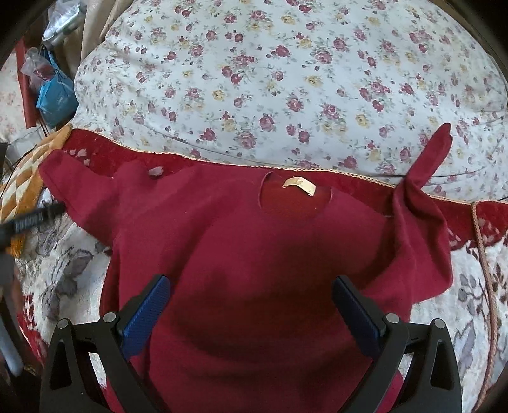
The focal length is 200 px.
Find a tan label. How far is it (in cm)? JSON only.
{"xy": [298, 185], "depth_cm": 26.7}
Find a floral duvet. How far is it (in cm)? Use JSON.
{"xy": [286, 79], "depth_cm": 27.1}
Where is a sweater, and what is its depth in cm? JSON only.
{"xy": [254, 254], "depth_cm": 19.8}
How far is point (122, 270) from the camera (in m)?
0.17
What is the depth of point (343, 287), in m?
0.10
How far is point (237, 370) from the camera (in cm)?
12.0
